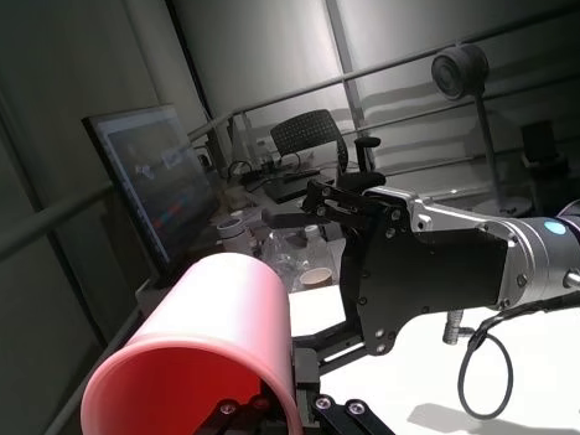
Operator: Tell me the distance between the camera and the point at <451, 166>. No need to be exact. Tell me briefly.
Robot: I'd estimate 12ft.
